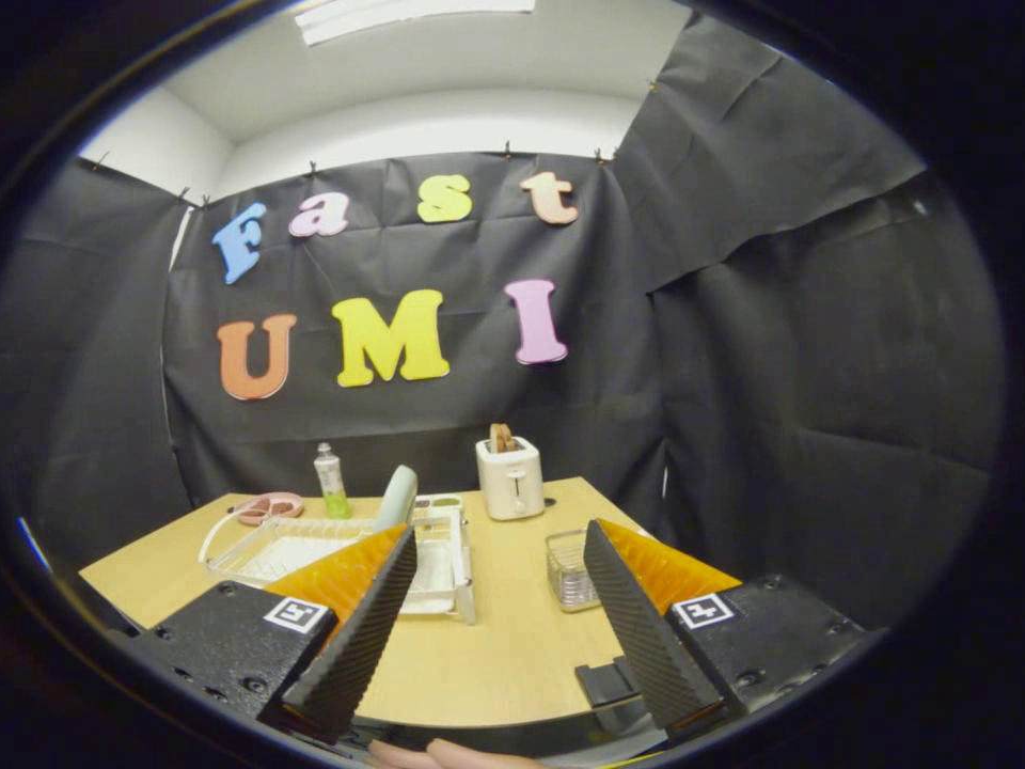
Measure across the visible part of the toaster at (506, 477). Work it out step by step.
True span ≈ 12.5 cm
Edges: (480, 481), (540, 474)
Span in pixels = √((540 − 480)² + (481 − 474)²) = 60 px
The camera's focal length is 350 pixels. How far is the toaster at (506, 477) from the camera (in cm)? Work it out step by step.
Depth = focal length × true span / span in pixels = 350 × 12.5 / 60 = 72.9 cm
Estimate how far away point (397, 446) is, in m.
0.98
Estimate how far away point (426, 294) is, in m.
1.02
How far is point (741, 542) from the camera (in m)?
0.63
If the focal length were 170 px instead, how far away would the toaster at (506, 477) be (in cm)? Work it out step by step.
Depth = focal length × true span / span in pixels = 170 × 12.5 / 60 = 35.4 cm
